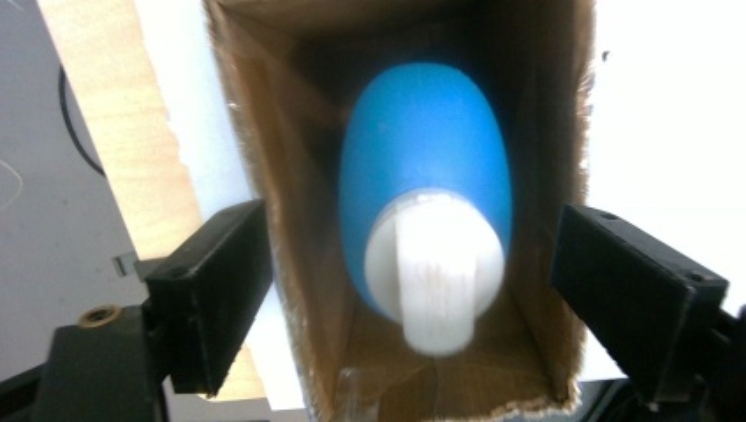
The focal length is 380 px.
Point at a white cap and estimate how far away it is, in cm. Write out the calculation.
Pixel: (433, 250)
Opposite edges: (384, 310), (489, 225)
Span in the image = sqrt((489 - 384)^2 + (310 - 225)^2) = 135 px
Physical span ≈ 2.6 cm
Depth = focal length * physical span / span in the image = 380 * 2.6 / 135 = 7.3 cm
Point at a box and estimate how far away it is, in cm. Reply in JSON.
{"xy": [303, 48], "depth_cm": 18.1}
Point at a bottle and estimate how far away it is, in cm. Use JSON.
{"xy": [426, 203], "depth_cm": 6.8}
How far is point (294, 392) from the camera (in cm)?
35.1
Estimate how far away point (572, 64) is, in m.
0.103
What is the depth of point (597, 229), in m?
0.079
